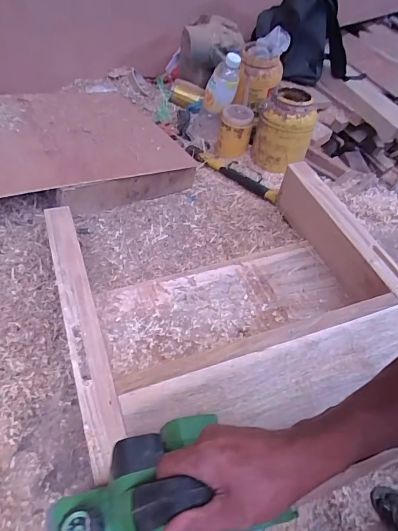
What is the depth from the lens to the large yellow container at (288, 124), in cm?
109.0
